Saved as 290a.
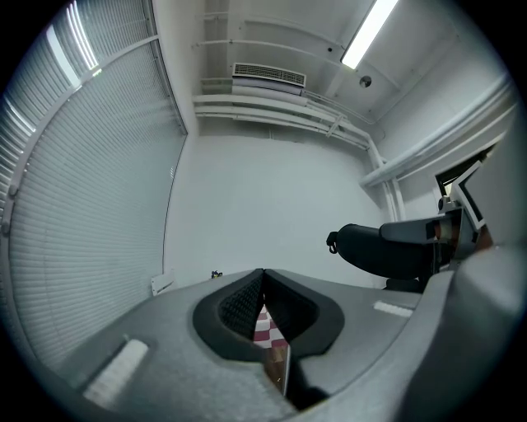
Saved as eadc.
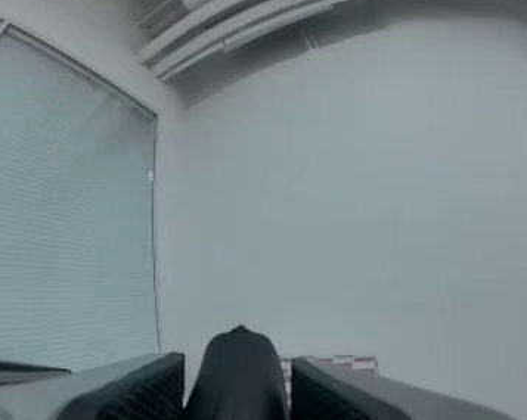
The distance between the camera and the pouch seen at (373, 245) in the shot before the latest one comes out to 0.15 m.
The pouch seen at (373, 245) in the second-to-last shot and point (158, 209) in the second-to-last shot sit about 1.23 m from each other.
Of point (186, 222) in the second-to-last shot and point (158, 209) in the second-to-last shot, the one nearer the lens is point (158, 209) in the second-to-last shot.
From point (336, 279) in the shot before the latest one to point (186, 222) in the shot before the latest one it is 1.93 m.
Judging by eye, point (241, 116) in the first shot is 1.36 m from the camera.
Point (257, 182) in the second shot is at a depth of 1.27 m.
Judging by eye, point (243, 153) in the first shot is 1.54 m from the camera.
